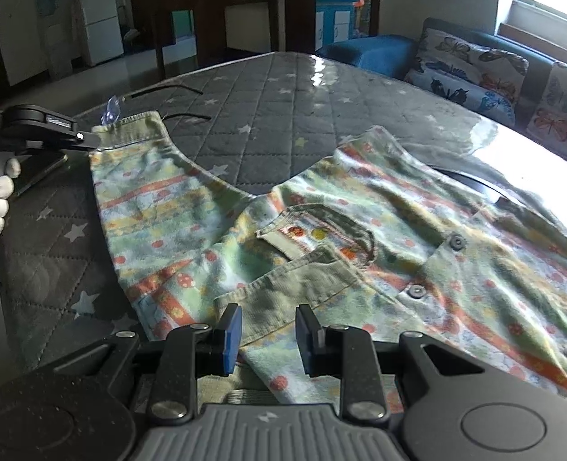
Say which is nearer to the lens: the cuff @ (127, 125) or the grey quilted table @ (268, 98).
The cuff.
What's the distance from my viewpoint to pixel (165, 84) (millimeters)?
580 millimeters.
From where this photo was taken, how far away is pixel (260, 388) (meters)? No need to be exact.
0.16 meters.
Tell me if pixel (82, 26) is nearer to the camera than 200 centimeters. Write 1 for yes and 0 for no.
0
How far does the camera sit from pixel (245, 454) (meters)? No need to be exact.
0.04 meters.
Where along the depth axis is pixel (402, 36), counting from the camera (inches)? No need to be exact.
69 inches.
